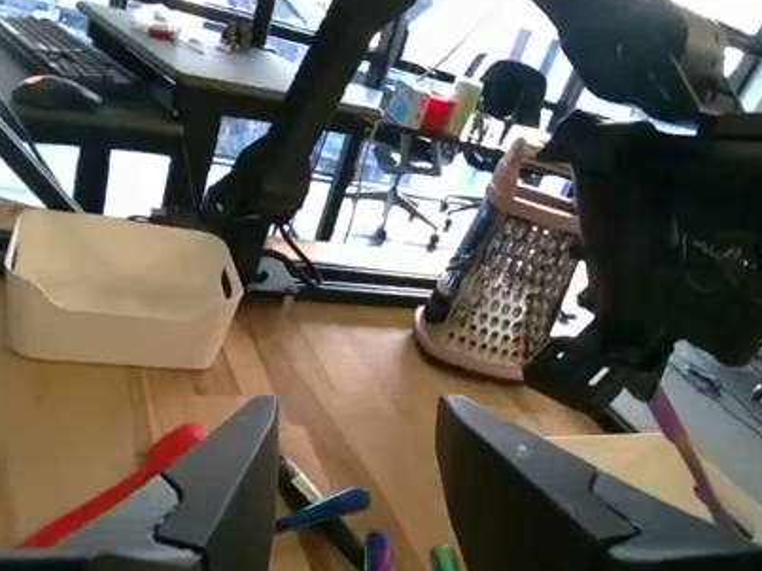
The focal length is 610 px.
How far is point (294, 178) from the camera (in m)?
0.63
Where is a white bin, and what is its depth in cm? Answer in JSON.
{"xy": [121, 286], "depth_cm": 62.6}
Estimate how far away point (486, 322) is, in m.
0.68
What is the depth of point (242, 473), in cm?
7.2
